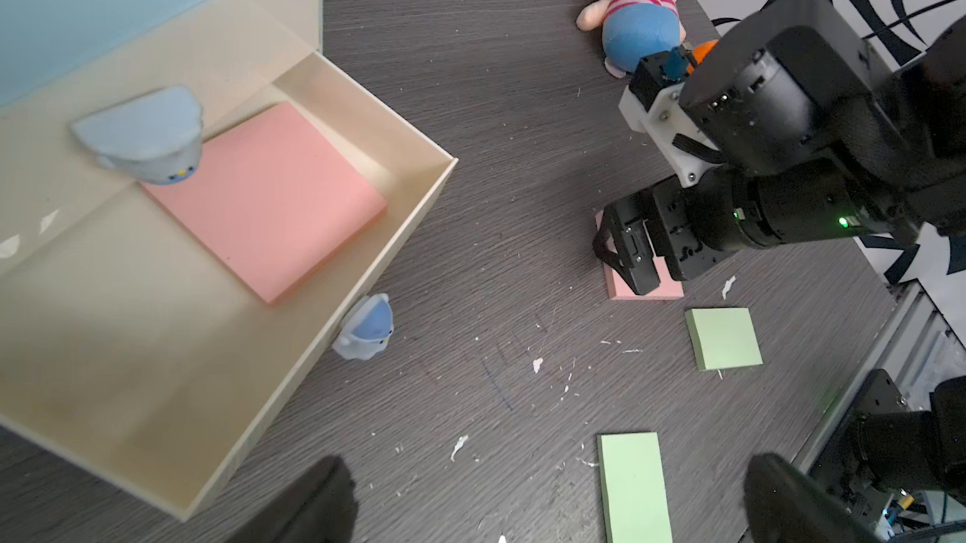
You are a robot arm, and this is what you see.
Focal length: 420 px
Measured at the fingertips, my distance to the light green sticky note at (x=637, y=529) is 0.251 meters.
